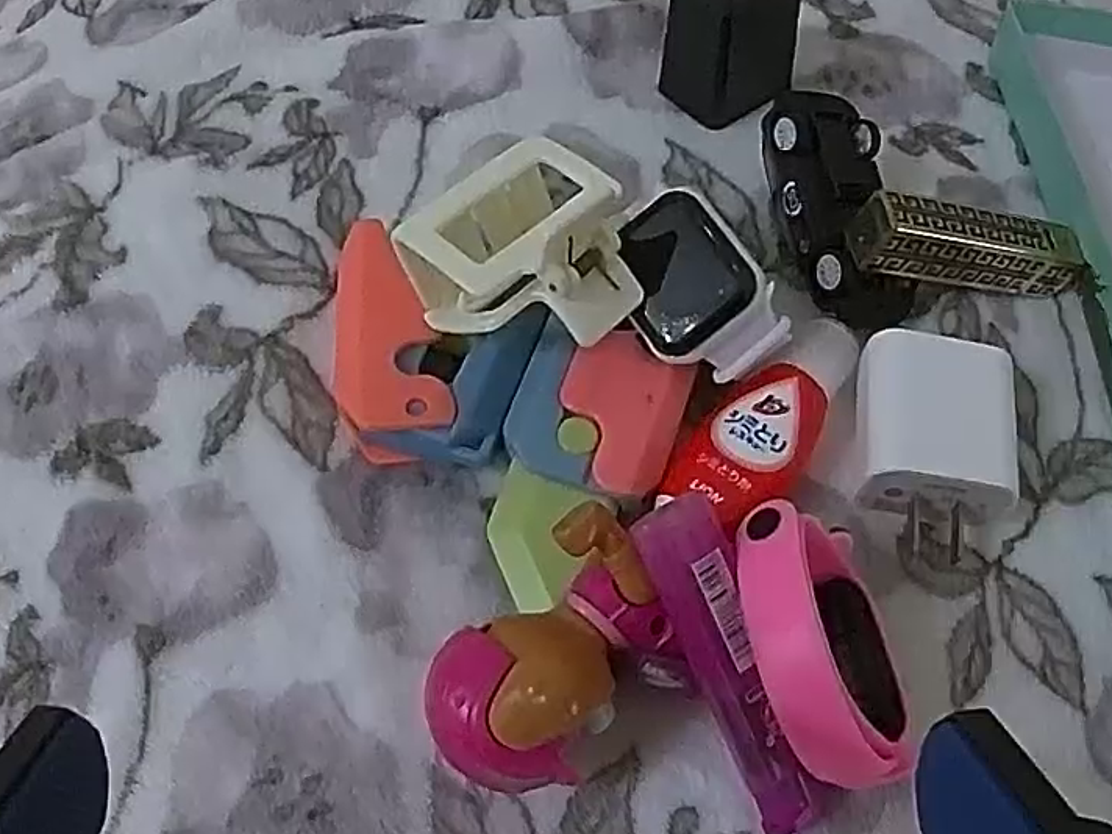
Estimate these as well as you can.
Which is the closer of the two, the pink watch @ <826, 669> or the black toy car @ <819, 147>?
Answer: Closer: the pink watch
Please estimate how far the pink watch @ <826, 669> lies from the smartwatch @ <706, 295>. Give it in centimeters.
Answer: Close to 9.6cm.
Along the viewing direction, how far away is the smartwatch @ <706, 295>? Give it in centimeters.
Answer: The smartwatch @ <706, 295> sits about 23.0cm away.
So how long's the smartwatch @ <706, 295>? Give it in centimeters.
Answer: About 4.9cm.
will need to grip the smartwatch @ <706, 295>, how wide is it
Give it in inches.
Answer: The smartwatch @ <706, 295>: about 1.3in.
